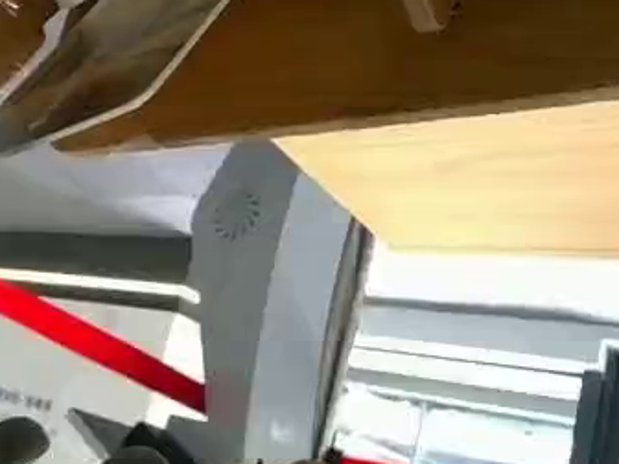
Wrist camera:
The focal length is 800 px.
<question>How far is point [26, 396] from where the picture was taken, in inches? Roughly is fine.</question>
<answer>138</answer>
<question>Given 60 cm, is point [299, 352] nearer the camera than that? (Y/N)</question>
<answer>N</answer>
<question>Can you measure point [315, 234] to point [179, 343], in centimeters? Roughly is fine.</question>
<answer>199</answer>
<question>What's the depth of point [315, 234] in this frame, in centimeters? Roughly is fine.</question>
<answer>144</answer>
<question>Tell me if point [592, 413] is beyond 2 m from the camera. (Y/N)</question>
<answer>Y</answer>
